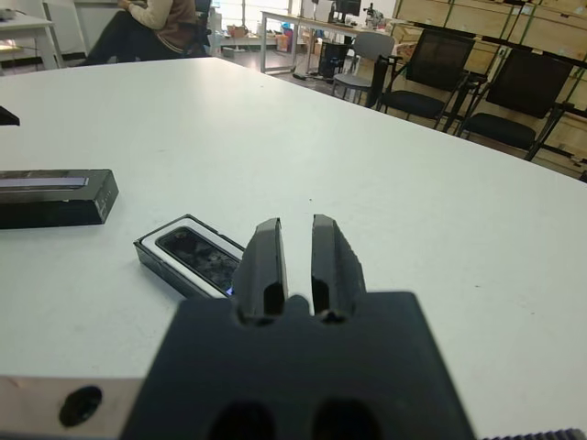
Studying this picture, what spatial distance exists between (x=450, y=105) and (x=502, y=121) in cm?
39.8

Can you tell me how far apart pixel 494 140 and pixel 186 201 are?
2.52 m

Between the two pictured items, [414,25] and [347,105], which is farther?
[414,25]

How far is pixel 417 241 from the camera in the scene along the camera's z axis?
278 mm

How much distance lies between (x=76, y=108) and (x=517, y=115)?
271.1 cm

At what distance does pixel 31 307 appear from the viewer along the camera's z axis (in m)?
0.17

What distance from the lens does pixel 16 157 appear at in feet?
0.98

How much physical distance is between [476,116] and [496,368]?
7.961 feet

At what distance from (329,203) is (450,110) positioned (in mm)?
2445

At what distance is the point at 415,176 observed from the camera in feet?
1.28

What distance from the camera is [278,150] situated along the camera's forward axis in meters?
0.40

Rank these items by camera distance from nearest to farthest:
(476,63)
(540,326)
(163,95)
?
(540,326), (163,95), (476,63)

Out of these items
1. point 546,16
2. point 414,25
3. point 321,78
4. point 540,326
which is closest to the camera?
point 540,326

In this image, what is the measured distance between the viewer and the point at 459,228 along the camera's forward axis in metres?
0.30

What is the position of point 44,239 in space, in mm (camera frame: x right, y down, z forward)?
(-209, 4, 216)

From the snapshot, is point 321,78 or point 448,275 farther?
point 321,78

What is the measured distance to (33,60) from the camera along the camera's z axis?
9.163ft

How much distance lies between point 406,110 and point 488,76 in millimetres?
821

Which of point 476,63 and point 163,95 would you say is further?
point 476,63

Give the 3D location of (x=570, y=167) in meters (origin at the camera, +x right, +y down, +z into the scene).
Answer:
(2.061, -0.524, 2.052)

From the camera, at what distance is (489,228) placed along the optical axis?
312mm

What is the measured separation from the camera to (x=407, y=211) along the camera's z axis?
31.9cm

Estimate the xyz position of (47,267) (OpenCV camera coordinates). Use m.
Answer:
(-0.189, 0.024, 0.197)
